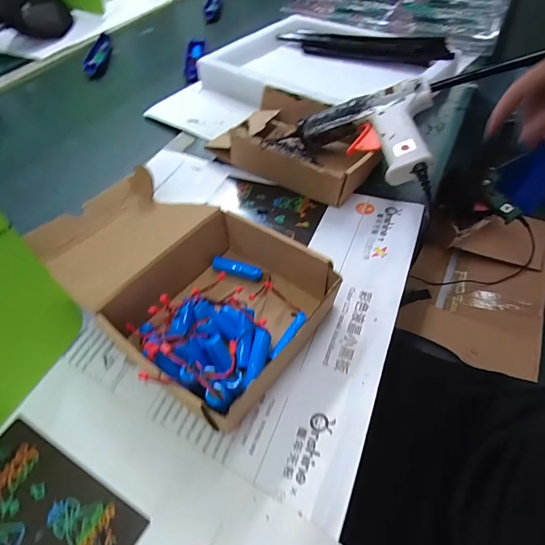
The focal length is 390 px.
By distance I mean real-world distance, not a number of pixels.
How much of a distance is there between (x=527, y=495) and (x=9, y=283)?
21.19 inches

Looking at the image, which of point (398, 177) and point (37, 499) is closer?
point (37, 499)

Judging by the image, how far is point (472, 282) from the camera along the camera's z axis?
891 mm

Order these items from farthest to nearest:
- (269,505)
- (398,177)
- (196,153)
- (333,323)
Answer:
(196,153), (398,177), (333,323), (269,505)

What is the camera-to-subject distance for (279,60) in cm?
70.1

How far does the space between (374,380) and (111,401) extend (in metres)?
0.22

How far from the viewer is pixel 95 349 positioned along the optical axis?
0.36m

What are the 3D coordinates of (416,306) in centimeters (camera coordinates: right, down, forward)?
(30.9, 7.2, 83.8)

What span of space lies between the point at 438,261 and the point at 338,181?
650 mm

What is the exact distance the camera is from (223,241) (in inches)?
16.51

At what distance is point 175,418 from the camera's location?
313mm

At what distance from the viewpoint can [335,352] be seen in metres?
0.34

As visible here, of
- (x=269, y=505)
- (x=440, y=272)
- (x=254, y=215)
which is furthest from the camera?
(x=440, y=272)

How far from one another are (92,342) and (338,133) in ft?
1.23

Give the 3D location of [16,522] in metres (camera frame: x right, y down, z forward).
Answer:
(-0.177, 0.173, 0.269)

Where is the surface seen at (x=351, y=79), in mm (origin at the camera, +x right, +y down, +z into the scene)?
(140, -342, 689)

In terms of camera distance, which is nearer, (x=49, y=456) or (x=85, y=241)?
(x=49, y=456)

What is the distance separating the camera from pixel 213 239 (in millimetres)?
409

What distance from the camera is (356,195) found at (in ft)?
1.58

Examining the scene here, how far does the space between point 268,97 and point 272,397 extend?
44.8 cm

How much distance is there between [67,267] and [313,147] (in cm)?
33.5

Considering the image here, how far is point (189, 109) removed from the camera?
0.62 m

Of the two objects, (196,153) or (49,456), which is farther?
(196,153)
